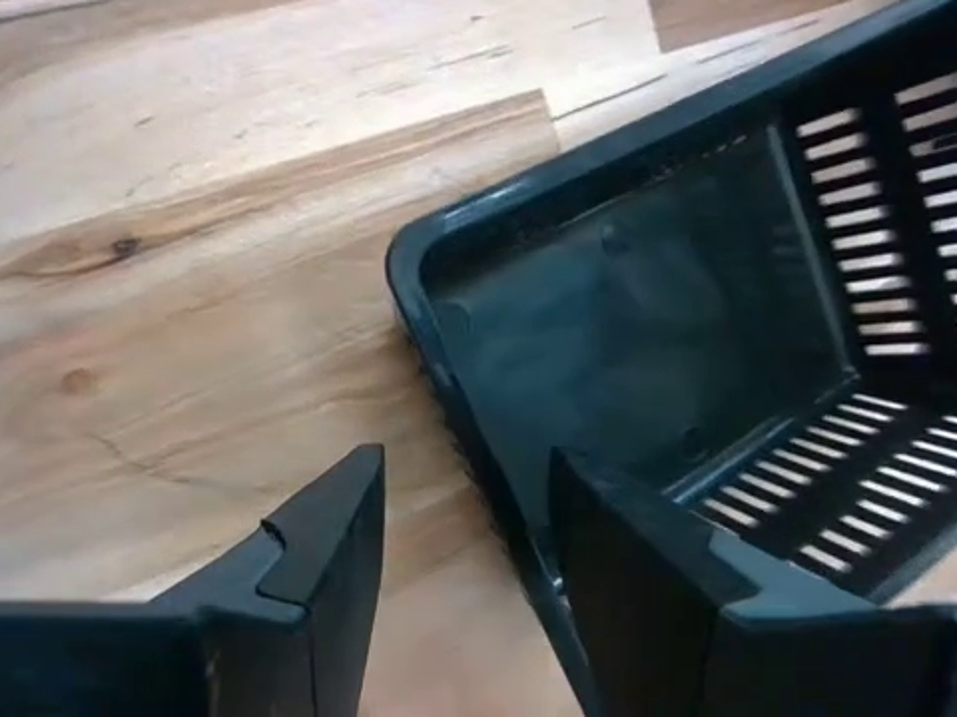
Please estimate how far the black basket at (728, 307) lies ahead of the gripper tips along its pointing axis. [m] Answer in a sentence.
It's 0.082 m.
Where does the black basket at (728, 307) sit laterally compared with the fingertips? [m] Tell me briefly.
Something like 0.078 m to the right.
